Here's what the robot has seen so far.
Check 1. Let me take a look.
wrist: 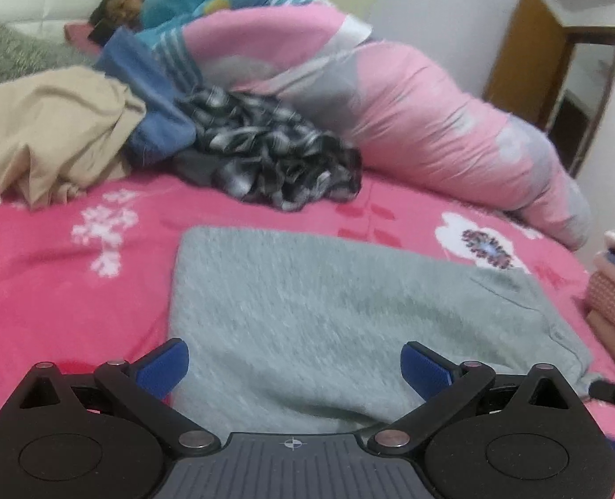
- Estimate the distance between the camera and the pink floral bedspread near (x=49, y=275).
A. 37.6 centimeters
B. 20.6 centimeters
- B
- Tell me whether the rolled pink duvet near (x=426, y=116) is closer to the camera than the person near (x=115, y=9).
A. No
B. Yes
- B
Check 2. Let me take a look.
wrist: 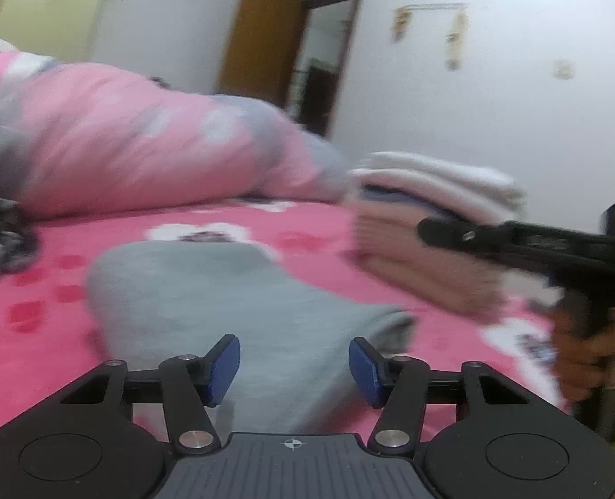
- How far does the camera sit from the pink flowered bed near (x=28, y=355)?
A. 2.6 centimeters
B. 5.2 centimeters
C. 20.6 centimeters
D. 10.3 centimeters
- C
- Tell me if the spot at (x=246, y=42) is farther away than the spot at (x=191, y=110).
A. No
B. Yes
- B
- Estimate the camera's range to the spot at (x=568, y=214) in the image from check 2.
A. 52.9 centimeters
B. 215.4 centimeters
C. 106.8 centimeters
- C
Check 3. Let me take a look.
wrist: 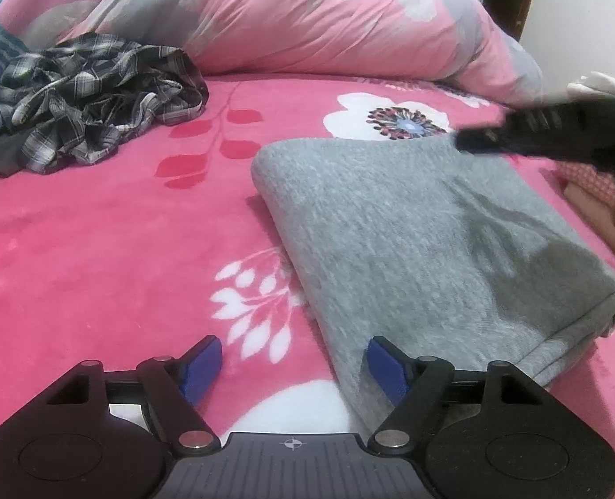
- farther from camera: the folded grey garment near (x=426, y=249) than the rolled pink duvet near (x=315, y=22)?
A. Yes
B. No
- B
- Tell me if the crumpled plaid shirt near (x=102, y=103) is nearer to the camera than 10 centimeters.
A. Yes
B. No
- B
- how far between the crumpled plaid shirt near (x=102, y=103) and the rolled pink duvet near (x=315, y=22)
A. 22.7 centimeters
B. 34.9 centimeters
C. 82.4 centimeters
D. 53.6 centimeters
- B
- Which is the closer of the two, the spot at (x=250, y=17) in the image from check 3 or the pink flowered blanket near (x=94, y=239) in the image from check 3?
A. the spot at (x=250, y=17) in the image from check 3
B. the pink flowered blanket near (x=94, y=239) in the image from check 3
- B
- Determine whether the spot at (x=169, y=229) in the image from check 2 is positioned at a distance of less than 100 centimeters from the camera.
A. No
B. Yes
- B
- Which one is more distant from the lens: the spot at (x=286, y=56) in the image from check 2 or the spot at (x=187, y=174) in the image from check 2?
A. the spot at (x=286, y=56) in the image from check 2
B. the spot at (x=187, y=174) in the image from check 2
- A
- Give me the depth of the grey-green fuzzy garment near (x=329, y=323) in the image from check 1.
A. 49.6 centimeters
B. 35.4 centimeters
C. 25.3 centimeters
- C
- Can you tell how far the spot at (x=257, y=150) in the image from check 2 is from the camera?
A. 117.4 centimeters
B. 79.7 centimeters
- B
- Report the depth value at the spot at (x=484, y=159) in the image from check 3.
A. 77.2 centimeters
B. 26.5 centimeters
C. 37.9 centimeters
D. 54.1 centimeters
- B
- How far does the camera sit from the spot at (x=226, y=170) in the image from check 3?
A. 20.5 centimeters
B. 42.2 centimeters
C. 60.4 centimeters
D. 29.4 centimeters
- D
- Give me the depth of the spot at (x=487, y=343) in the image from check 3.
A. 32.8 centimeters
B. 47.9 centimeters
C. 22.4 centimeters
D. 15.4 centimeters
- D
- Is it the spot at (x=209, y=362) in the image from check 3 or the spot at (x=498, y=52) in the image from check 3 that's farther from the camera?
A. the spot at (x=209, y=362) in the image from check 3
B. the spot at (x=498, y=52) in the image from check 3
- B
